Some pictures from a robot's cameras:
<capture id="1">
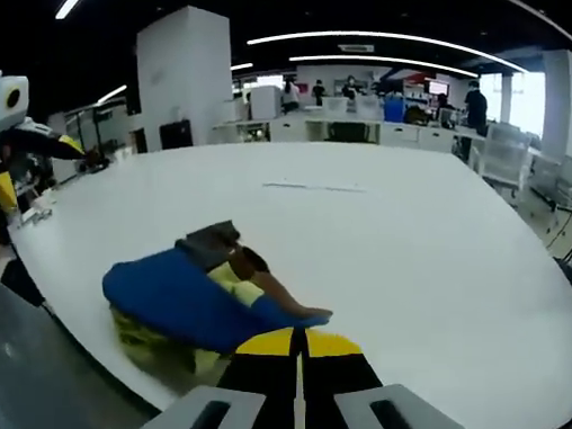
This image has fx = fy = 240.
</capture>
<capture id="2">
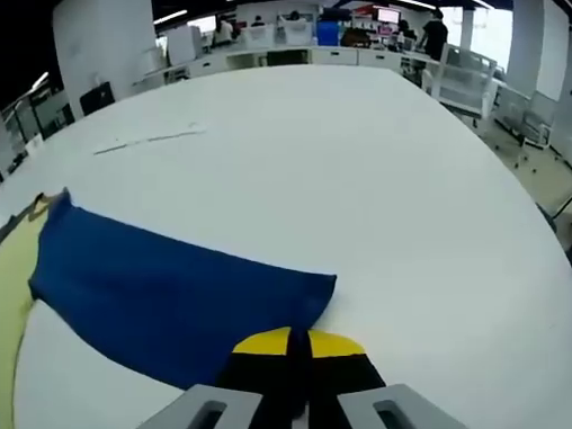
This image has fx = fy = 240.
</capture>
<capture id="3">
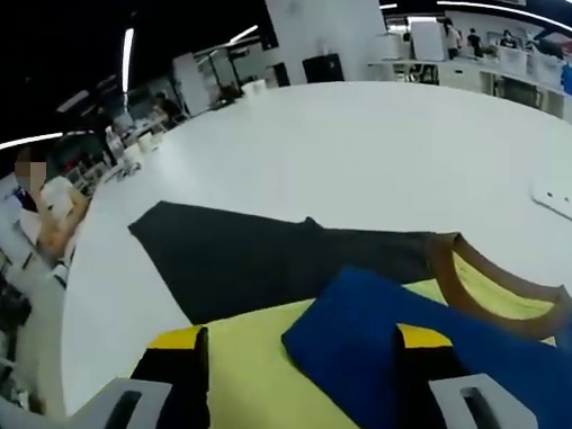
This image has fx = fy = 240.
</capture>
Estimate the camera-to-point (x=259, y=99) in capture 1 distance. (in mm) 2448 mm
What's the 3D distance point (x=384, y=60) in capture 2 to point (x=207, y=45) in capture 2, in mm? 3577 mm
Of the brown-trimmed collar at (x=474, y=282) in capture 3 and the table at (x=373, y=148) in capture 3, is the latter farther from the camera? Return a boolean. True
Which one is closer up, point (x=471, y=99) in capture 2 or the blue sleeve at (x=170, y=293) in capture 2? The blue sleeve at (x=170, y=293) in capture 2
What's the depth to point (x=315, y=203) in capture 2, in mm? 187 mm
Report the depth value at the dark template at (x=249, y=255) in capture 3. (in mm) 232 mm
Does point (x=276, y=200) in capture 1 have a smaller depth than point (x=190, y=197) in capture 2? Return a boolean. False
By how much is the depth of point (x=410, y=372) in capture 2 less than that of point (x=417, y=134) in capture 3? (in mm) 257 mm
